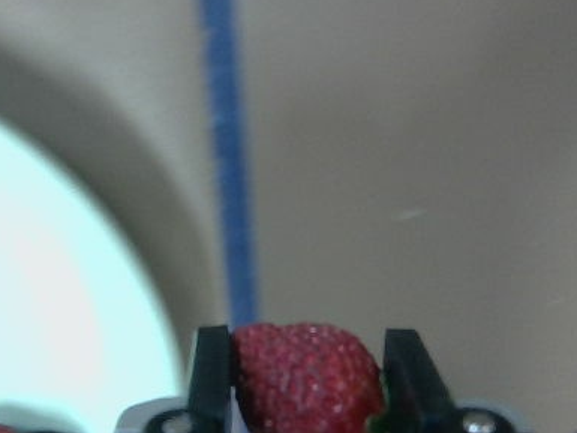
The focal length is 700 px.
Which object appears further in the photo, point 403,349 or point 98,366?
point 98,366

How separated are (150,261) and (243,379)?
3.33 inches

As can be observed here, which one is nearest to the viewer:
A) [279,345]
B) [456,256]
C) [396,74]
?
[279,345]

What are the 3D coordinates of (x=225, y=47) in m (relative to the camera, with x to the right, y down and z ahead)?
(-0.017, -0.045, 0.186)

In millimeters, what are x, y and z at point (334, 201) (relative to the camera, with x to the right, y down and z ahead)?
(13, -4, 203)

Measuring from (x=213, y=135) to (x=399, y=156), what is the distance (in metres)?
0.052

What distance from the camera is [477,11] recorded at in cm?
17.8

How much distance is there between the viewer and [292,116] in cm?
19.3

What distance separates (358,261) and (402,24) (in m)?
0.070

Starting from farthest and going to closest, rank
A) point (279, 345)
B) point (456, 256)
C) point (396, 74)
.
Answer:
point (456, 256)
point (396, 74)
point (279, 345)

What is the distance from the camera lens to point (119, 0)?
0.183 m

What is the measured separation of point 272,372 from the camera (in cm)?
13.7

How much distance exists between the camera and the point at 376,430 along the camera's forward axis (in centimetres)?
13.8

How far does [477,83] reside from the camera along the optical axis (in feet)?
0.609

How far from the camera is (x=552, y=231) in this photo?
0.662 feet

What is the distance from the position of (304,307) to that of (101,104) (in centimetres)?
8.7

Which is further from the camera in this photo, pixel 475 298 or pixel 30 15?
pixel 475 298

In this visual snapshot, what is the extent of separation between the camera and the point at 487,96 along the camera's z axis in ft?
0.613

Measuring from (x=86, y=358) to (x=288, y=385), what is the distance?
110mm

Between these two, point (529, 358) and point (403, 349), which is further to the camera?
point (529, 358)

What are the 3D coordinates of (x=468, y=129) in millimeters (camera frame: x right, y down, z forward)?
(48, -23, 191)

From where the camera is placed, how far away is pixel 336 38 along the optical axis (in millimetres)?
183

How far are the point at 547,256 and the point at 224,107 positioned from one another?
10.2 cm
